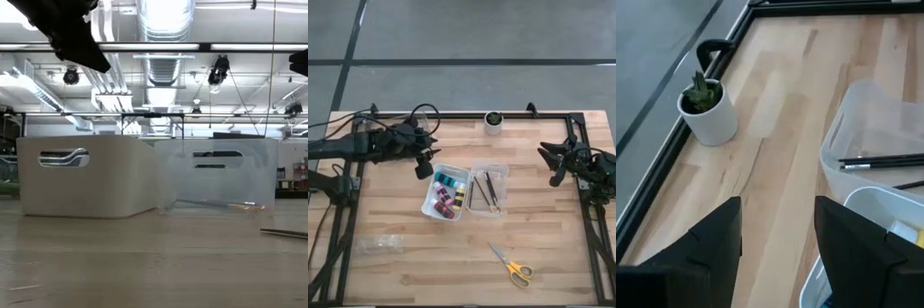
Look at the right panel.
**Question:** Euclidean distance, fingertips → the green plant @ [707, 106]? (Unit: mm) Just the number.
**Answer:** 314

